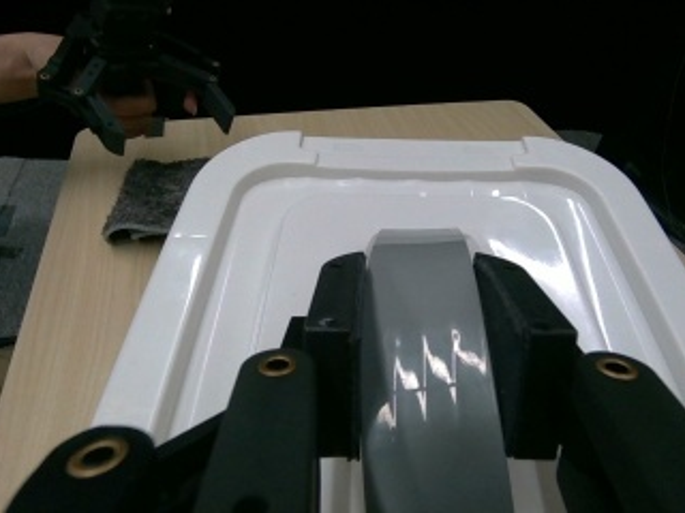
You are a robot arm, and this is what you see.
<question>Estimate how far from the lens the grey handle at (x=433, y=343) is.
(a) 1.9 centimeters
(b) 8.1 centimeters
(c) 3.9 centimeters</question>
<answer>(b) 8.1 centimeters</answer>
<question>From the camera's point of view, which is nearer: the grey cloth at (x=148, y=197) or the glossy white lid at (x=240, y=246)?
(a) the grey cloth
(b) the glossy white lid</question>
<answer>(b) the glossy white lid</answer>
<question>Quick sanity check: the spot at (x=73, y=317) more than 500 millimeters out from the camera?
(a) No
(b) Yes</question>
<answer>(a) No</answer>
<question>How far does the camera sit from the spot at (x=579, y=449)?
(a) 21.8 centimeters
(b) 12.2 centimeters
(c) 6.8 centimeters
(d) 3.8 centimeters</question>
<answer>(c) 6.8 centimeters</answer>
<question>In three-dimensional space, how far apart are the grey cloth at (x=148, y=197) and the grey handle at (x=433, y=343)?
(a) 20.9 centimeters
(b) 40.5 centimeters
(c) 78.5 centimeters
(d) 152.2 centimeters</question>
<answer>(b) 40.5 centimeters</answer>
